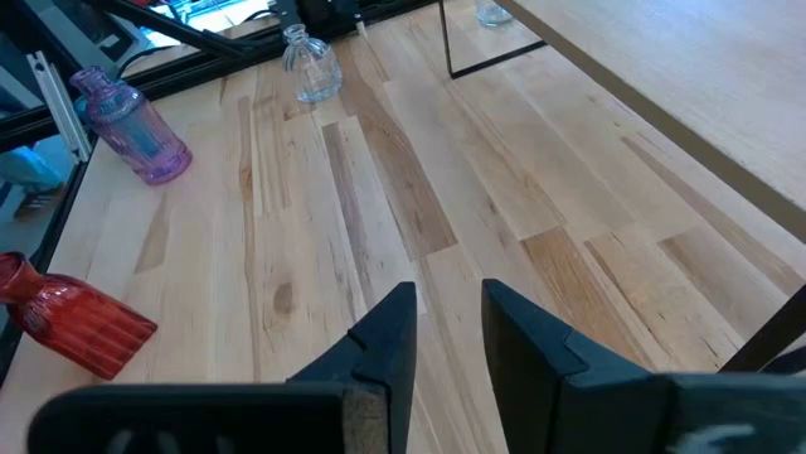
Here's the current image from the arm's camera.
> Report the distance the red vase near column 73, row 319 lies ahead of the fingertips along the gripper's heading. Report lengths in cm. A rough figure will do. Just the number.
16
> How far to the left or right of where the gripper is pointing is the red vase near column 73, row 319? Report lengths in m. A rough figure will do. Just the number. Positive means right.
-0.26
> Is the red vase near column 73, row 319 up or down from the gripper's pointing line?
down
